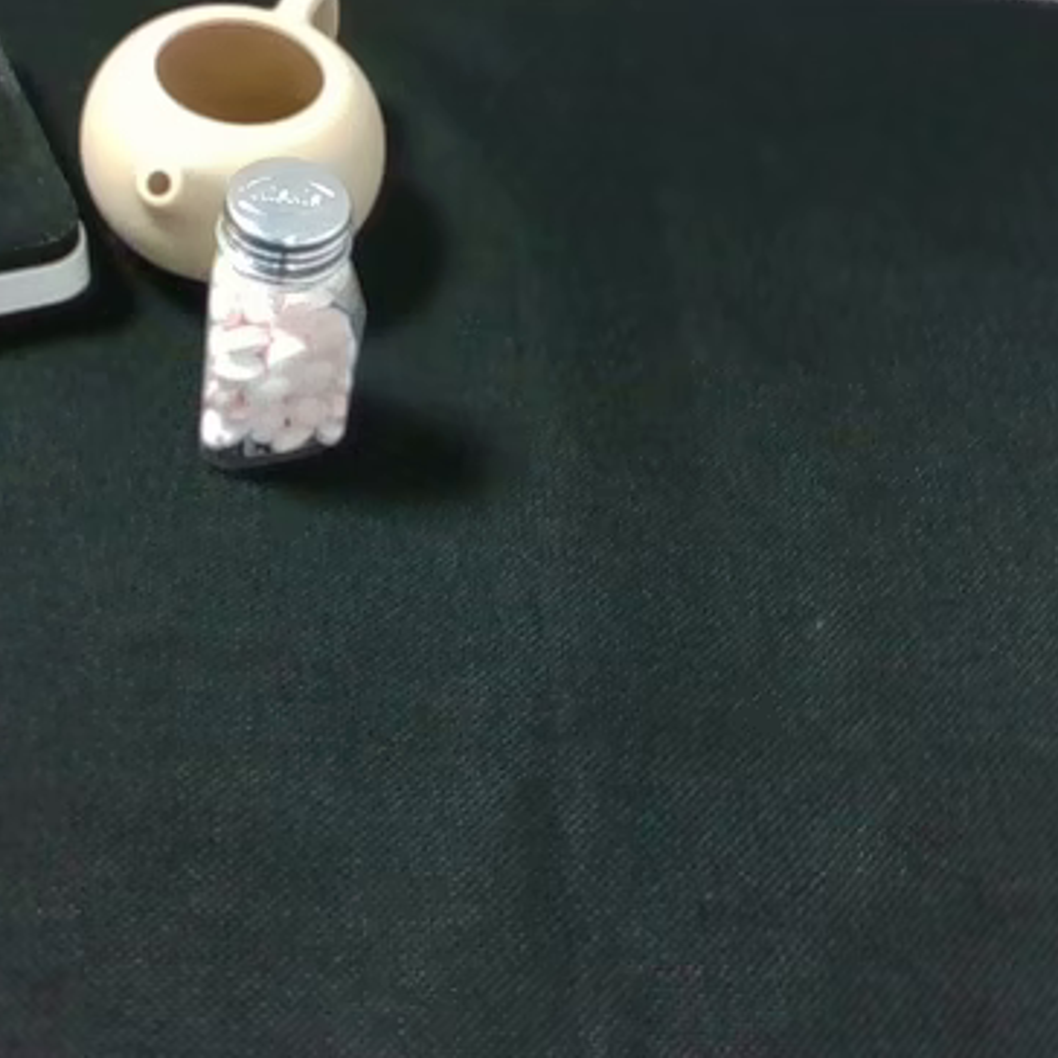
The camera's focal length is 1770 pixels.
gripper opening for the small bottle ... 39 mm.
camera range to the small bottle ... 435 mm.
